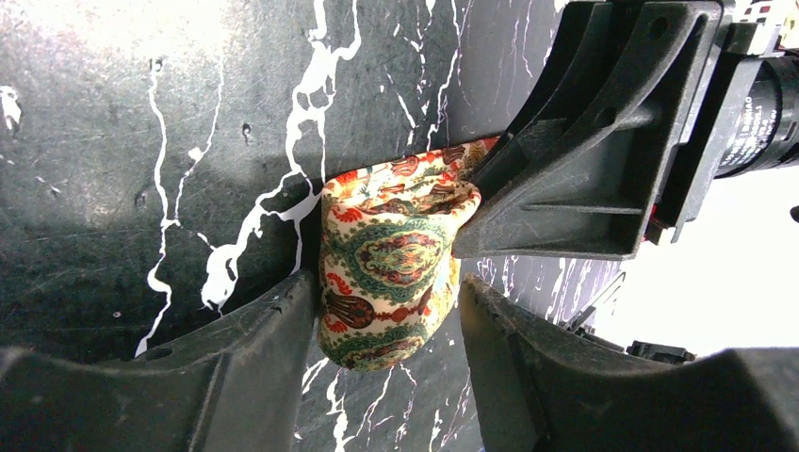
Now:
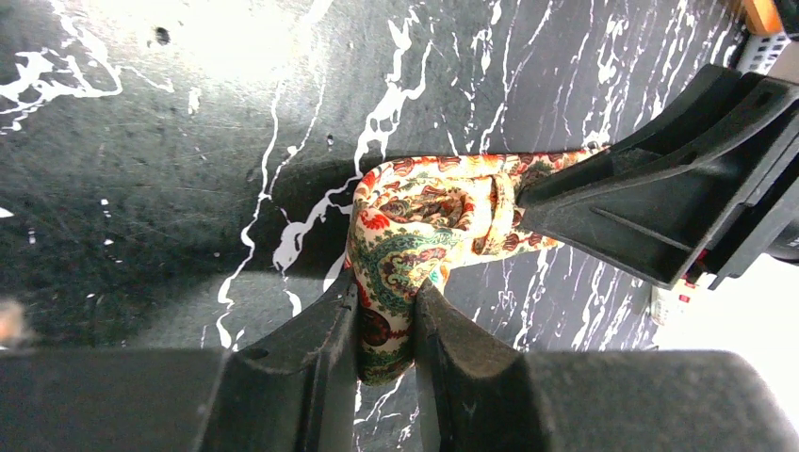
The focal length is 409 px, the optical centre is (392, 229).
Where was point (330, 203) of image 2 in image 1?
[264, 212]
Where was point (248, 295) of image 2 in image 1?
hidden
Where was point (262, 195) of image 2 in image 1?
[165, 222]
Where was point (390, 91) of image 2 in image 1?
[317, 53]
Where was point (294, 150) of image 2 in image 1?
[198, 153]
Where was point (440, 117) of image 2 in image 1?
[386, 78]
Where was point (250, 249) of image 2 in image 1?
[165, 294]
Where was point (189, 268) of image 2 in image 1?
[80, 343]
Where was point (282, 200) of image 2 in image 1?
[196, 222]
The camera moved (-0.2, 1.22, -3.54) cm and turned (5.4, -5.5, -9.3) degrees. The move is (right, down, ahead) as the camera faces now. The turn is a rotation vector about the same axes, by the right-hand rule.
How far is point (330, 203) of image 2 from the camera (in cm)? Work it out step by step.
Same point in image 1: (264, 212)
Lens distortion: small
Without the rotation = (264, 212) rotated by (-5.4, 5.5, 9.3) degrees = (307, 234)
Disparity in y = 234 - 203 = 31 px
Pixels from centre = 234 - 229 = 5 px
Depth = (focal length * move down - pixels from centre * move ahead) / disparity = (409 * 1.22 - 5 * (-3.54)) / 31 = (498.98 - (-17.7)) / 31 = 516.68 / 31 = 16.7 cm
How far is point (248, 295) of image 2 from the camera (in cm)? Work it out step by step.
Same point in image 1: hidden, so can't triangulate
Estimated depth: about 15.8 cm
